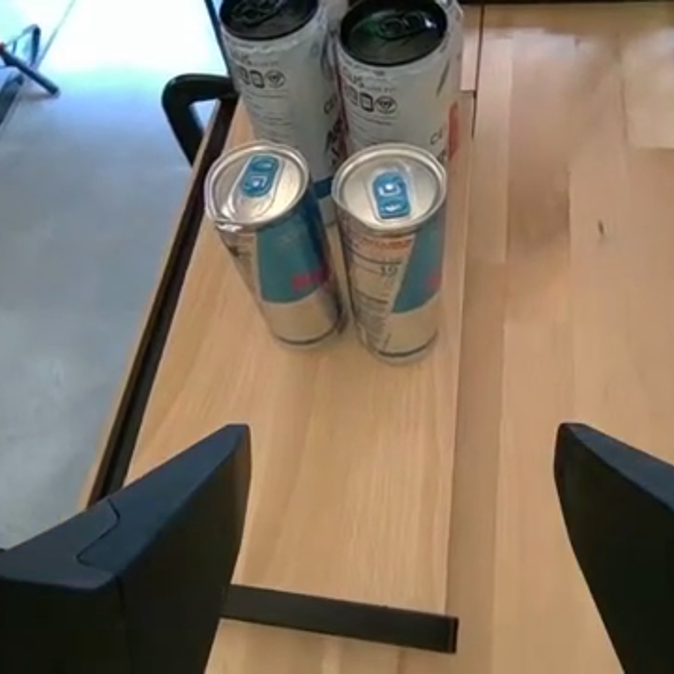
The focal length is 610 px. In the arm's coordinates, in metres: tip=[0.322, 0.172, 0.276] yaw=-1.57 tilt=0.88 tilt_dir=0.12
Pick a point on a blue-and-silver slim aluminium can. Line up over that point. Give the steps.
Blue-and-silver slim aluminium can: at (263, 206)
Where the gripper would land: (427, 605)
Gap right in the picture ≈ -0.063 m
Gap up in the picture ≈ 0.160 m
Picture right, in the arm's axes = (cos(yaw), sin(yaw)) = (cos(-1.57), sin(-1.57)) = (0.001, -1.000)
Picture up, in the arm's axes = (-sin(yaw), cos(yaw)) = (1.000, 0.001)
Move = gap right × picture right + gap up × picture up = -0.063 × (0.001, -1.000) + 0.160 × (1.000, 0.001) = (0.160, 0.063) m
New position = tip + move = (0.322, 0.172) + (0.160, 0.063) = (0.482, 0.235) m
Length of the move = √(0.160² + 0.063²) = 0.172 m
Already lined up (within 0.02 m)? 0.172 ≥ 0.02, so no
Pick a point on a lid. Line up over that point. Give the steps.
Lid: at (392, 29)
Where the gripper would land: (427, 605)
Gap right in the picture ≈ 0.003 m
Gap up in the picture ≈ 0.246 m
Picture right, in the arm's axes = (cos(yaw), sin(yaw)) = (cos(-1.57), sin(-1.57)) = (0.001, -1.000)
Picture up, in the arm's axes = (-sin(yaw), cos(yaw)) = (1.000, 0.001)
Move = gap right × picture right + gap up × picture up = 0.003 × (0.001, -1.000) + 0.246 × (1.000, 0.001) = (0.246, -0.003) m
New position = tip + move = (0.322, 0.172) + (0.246, -0.003) = (0.568, 0.169) m
Length of the move = √(0.246² + (-0.003)²) = 0.246 m
Already lined up (within 0.02 m)? 0.246 ≥ 0.02, so no
